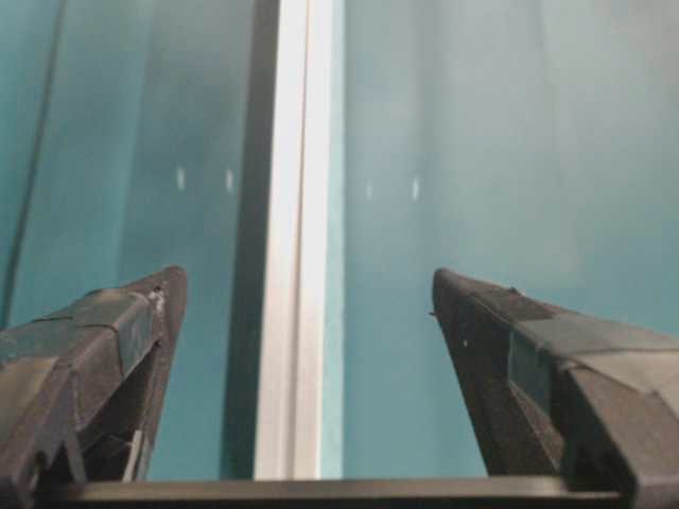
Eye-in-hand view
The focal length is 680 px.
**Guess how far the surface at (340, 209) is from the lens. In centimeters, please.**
42.8 cm.

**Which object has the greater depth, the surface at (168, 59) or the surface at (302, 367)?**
The surface at (168, 59).

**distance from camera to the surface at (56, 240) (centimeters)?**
40.0 cm.

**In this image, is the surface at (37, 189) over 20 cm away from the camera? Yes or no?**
Yes.

